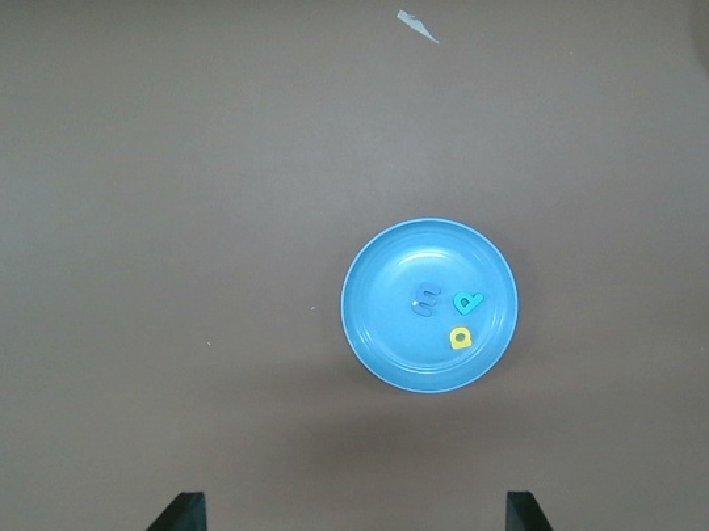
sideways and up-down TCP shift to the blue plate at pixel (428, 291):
Right 5.4 cm, up 4.8 cm
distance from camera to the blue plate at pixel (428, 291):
58.3 cm
